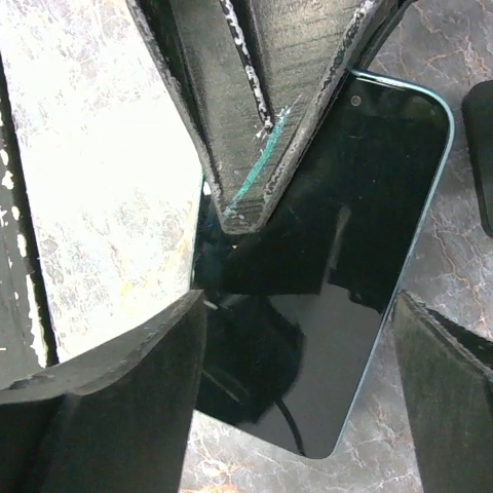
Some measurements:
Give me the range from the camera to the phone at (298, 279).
5.8 inches.
